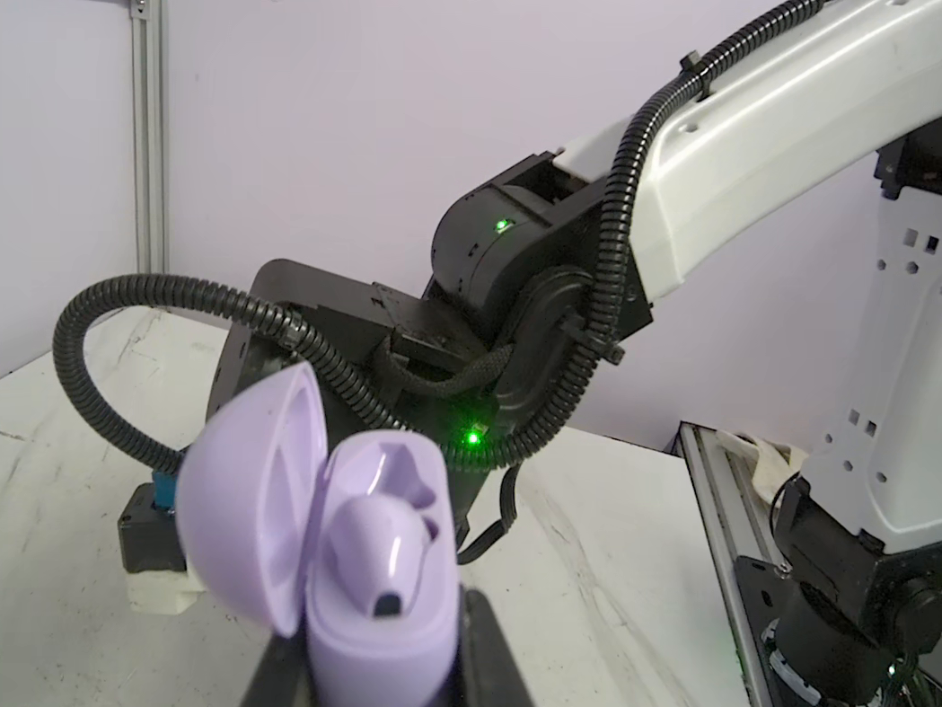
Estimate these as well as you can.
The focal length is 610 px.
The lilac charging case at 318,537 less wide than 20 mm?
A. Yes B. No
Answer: B
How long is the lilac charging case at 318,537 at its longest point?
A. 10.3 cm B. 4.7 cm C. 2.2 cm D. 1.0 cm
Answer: B
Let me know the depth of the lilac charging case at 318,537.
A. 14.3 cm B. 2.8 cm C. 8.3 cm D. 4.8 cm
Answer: C
